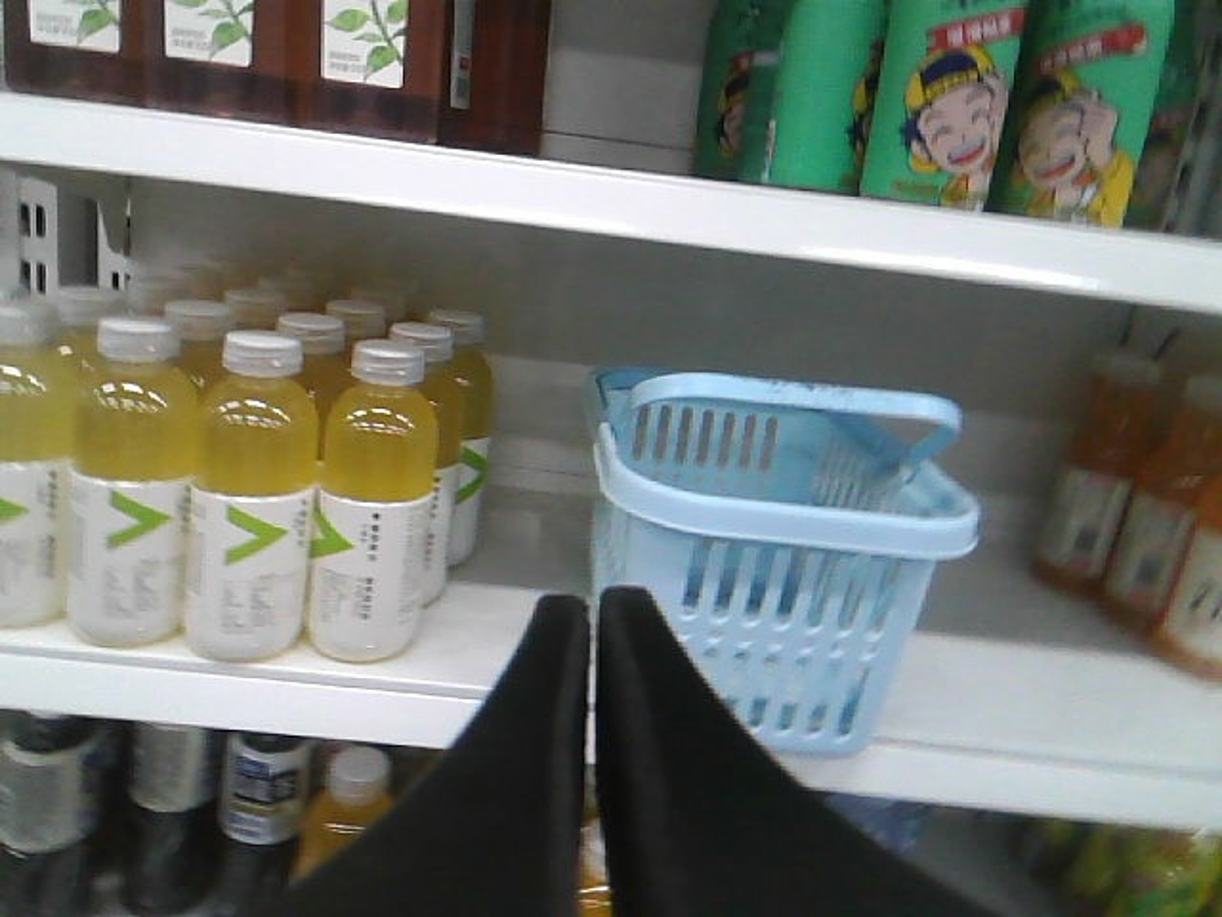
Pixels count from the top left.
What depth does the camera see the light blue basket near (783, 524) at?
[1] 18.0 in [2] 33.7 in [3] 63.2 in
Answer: 1
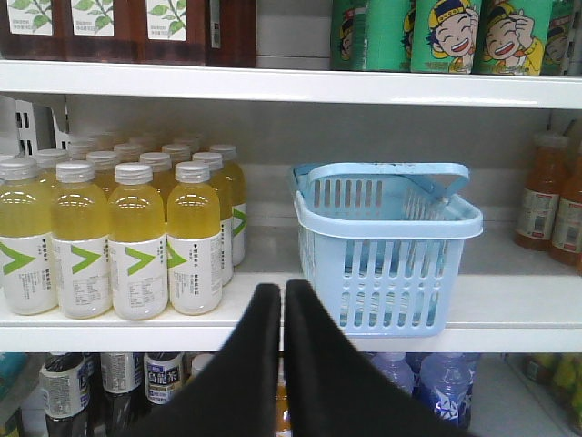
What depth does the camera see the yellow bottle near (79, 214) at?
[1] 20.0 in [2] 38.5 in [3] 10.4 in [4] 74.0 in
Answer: 1
